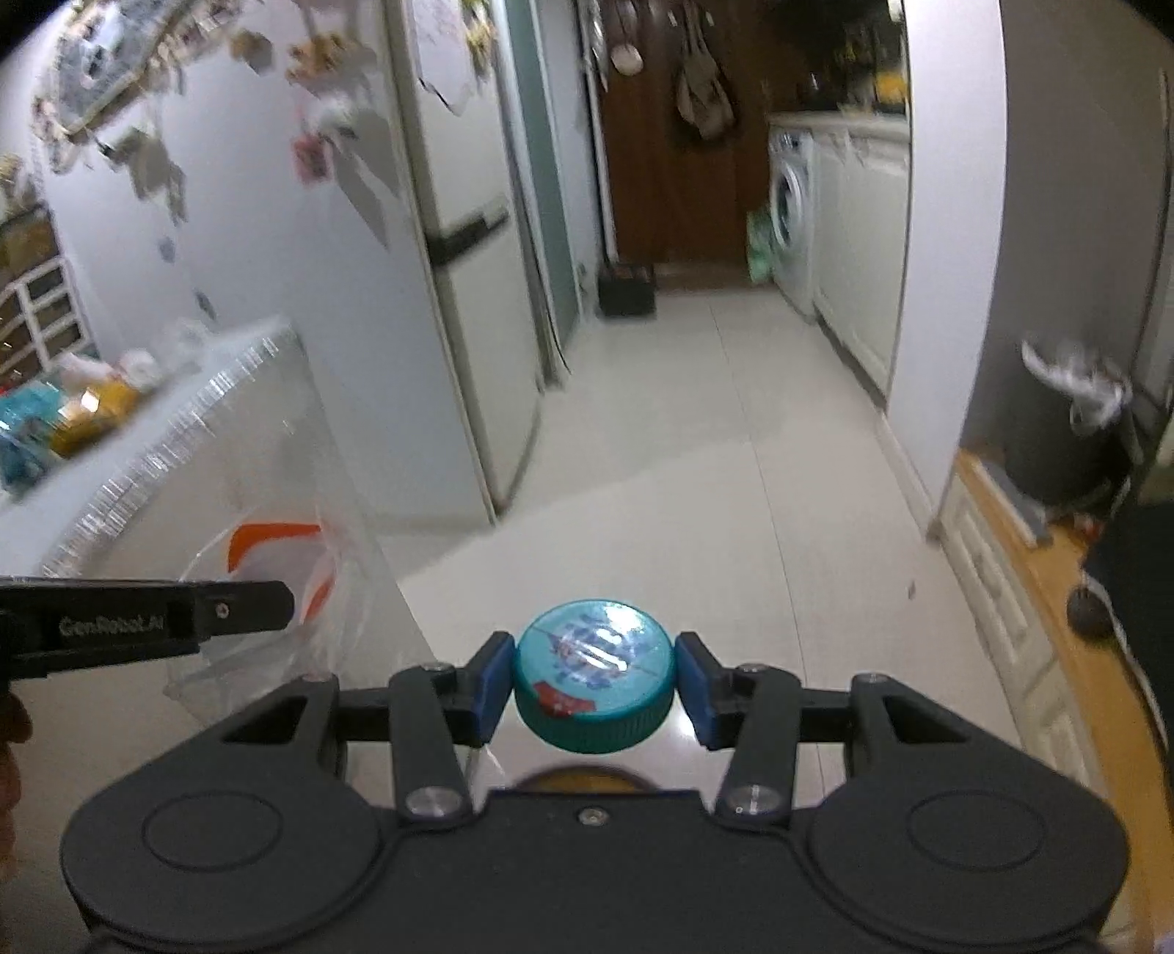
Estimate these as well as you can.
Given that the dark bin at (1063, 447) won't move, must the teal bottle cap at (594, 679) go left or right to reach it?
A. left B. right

B

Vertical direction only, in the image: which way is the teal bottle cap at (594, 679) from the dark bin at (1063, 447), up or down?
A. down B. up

A

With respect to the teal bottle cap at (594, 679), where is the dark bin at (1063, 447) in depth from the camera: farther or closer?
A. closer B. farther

B

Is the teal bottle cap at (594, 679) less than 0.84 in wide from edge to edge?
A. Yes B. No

B

